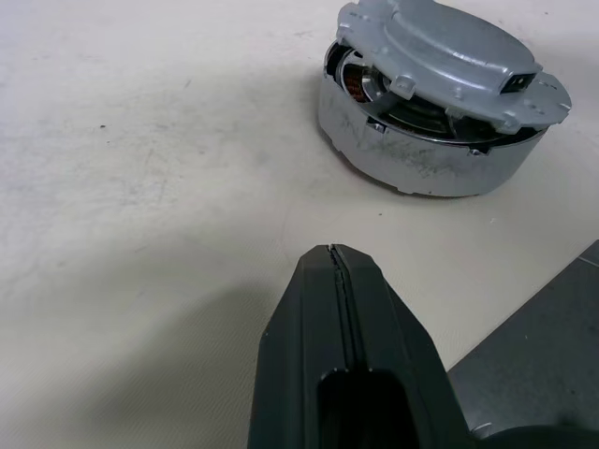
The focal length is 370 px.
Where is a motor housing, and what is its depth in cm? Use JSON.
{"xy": [422, 160], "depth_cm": 13.6}
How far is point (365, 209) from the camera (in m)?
0.15
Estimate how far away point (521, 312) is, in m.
0.13
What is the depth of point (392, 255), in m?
0.13
